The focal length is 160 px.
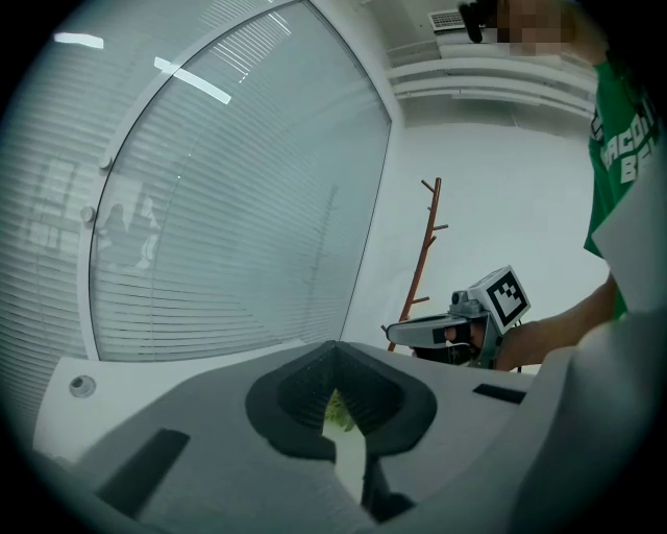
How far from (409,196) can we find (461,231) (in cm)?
44.3

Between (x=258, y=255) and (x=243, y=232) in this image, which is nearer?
(x=243, y=232)

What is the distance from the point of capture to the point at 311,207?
1.934ft

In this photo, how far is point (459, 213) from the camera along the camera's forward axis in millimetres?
923

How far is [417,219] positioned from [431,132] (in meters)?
0.999

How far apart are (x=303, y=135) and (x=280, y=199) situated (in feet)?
0.894

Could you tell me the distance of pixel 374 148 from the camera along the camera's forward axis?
2.915 ft

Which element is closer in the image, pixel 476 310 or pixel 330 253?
pixel 476 310

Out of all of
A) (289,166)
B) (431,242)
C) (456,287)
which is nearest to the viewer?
(289,166)

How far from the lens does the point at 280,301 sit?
0.565m

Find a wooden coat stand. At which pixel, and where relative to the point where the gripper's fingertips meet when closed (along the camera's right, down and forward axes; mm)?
(422, 251), offset (458, -126, 651)

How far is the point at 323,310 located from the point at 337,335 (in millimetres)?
284

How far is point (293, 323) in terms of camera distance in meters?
0.636

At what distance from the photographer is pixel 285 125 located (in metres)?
0.412

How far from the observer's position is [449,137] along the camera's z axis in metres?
1.009

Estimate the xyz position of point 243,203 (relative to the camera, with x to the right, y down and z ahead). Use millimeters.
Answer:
(-254, -174, 390)

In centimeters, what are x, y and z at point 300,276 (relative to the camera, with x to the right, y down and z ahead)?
(-13.3, 4.5, 62.1)

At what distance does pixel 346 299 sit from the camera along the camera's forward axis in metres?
0.957
